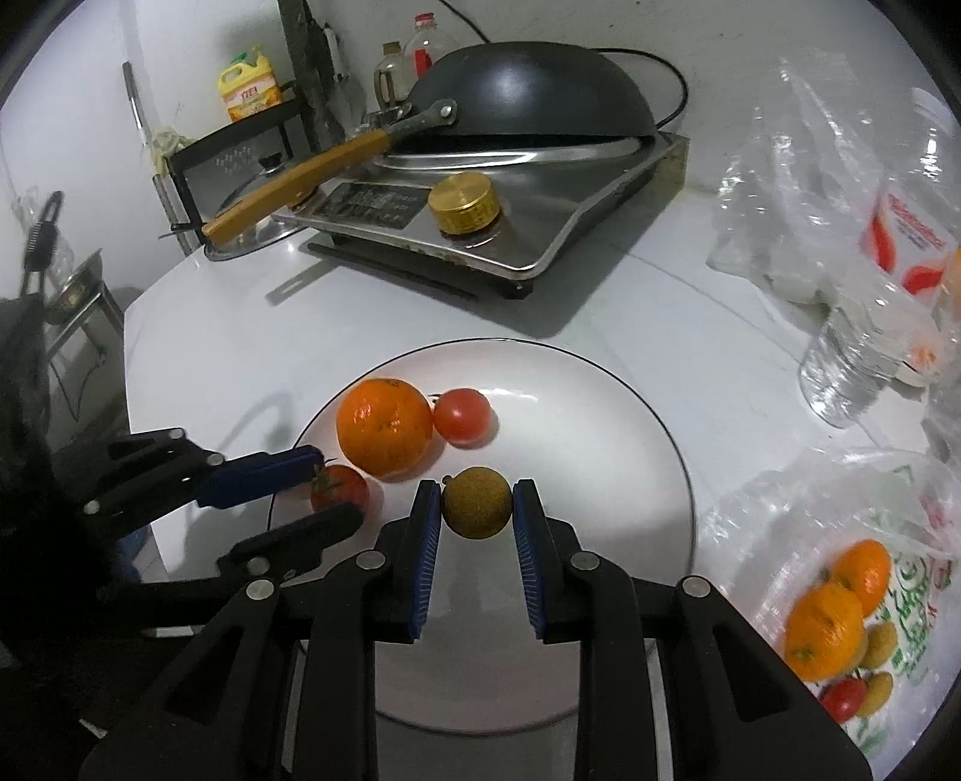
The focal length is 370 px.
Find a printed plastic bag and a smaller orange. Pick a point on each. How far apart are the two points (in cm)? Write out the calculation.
Printed plastic bag: pixel (769, 538), depth ≈ 12.6 cm
Smaller orange: pixel (385, 419), depth ≈ 15.2 cm
Offset in the image plane ≈ 18.9 cm
Depth offset = 15.2 - 12.6 = 2.6 cm
Straight-line distance = sqrt(offset in the image plane^2 + depth offset^2) = sqrt(18.9^2 + 2.6^2) = 19.1 cm
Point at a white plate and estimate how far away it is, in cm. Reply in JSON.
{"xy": [605, 465], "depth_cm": 16.1}
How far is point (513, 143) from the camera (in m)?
0.259
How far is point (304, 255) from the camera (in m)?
0.374
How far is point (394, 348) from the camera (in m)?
0.248
